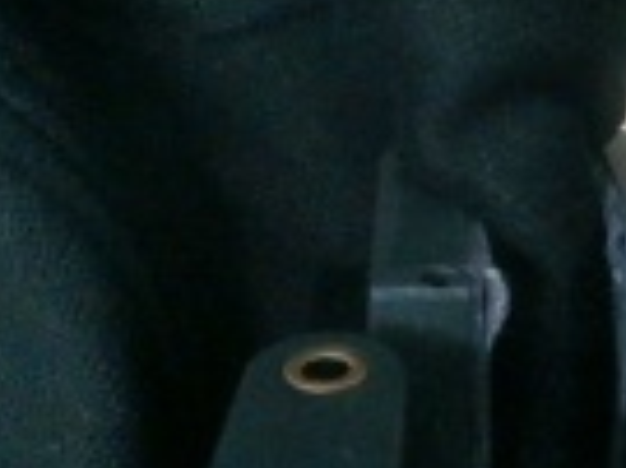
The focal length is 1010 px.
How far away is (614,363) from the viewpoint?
0.090 meters

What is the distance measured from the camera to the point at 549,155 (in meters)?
0.092

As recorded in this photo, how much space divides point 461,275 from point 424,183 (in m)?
0.016

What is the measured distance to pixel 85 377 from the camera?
0.111m

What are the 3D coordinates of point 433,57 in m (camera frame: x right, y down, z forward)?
(0.012, -0.017, 0.095)

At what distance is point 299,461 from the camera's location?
0.219 ft

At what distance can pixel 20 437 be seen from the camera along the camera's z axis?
0.112 metres

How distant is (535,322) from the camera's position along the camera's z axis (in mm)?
90

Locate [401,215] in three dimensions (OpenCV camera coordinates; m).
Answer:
(0.008, -0.002, 0.093)

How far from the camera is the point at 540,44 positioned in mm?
93

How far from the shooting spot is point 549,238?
9.0cm

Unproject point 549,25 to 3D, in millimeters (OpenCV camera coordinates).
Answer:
(23, -20, 94)

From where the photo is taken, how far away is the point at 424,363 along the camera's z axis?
0.272ft
